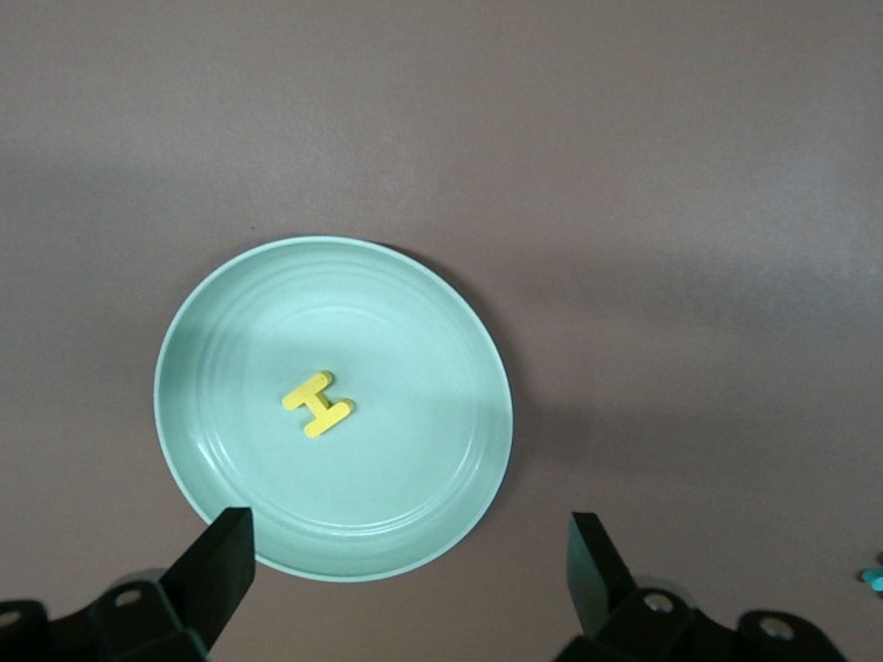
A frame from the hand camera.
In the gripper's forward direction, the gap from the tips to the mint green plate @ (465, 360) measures 0.14 meters.
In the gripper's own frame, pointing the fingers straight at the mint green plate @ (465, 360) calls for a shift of 0.02 meters to the right and 0.04 meters up.
